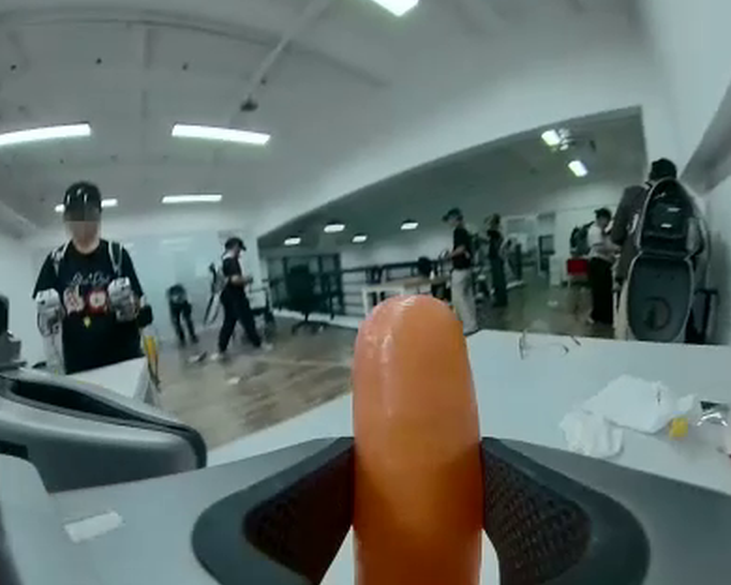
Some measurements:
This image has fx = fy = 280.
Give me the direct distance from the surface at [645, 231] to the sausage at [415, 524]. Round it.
1.5 metres

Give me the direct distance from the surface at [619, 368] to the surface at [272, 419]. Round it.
2.2 metres

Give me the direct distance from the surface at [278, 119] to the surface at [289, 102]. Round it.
0.4 metres

